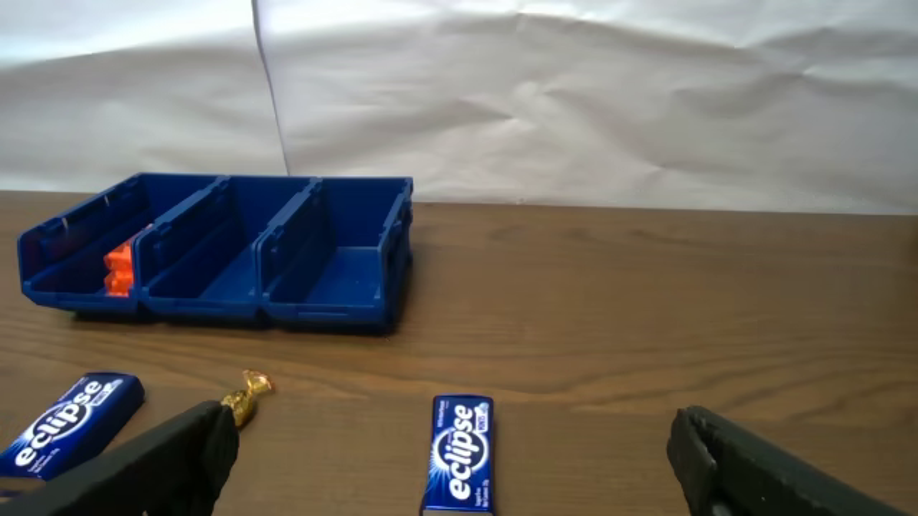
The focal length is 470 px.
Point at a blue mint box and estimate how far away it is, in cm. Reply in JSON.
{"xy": [461, 473], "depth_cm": 25.1}
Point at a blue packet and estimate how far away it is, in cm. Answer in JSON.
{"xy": [72, 432], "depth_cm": 27.7}
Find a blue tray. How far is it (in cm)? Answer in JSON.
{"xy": [281, 250], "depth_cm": 38.5}
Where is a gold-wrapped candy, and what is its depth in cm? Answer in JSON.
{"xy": [244, 407], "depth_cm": 30.8}
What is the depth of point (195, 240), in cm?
42.9
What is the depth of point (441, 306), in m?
0.425
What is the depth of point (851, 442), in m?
0.294
